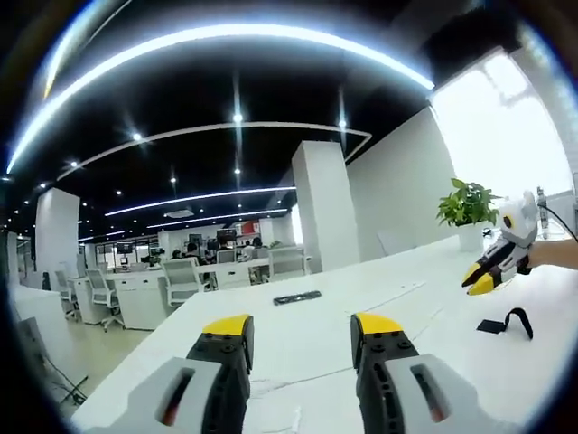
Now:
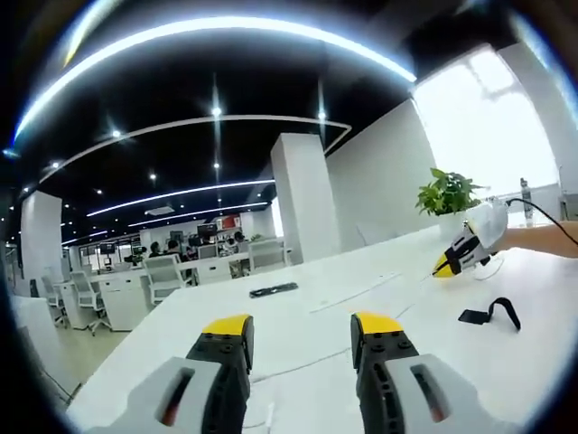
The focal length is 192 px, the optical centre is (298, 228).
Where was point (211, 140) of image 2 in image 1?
[233, 146]
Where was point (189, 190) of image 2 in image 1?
[209, 194]
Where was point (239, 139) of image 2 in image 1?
[260, 146]
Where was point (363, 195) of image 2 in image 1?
[383, 204]
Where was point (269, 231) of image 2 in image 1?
[288, 238]
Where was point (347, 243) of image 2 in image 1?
[367, 253]
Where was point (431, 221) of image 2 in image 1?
[451, 231]
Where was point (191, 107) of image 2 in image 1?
[213, 112]
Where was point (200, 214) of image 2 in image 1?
[220, 219]
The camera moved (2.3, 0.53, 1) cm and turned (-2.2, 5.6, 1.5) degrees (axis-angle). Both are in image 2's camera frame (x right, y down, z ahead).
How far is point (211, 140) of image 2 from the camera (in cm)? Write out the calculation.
In image 1: (233, 146)
Lens distortion: too large to triangulate
Estimated depth ≈ 285.4 cm
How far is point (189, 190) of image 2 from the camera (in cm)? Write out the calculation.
In image 1: (209, 194)
Lens distortion: too large to triangulate
Estimated depth ≈ 418.4 cm
